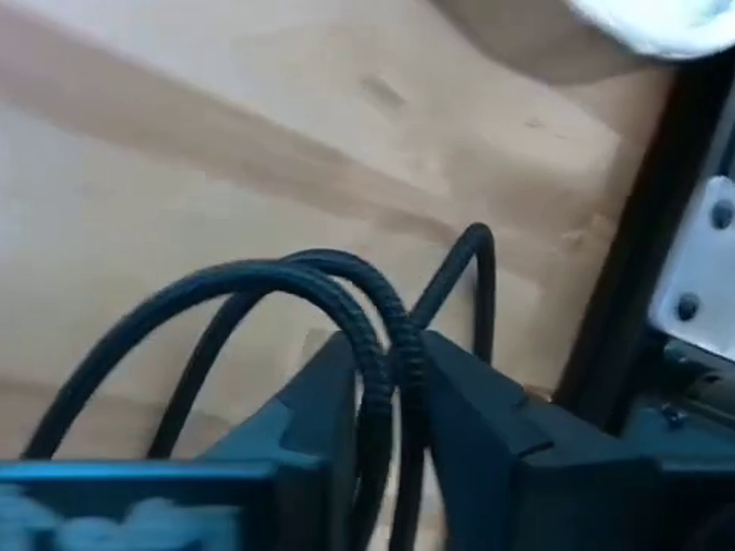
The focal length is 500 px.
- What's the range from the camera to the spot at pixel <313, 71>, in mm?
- 119mm
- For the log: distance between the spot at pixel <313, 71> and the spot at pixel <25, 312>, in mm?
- 84mm
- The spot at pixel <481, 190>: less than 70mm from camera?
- No
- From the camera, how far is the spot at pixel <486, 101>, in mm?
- 142mm
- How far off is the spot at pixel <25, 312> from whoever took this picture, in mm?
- 102mm
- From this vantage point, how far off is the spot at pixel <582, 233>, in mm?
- 168mm
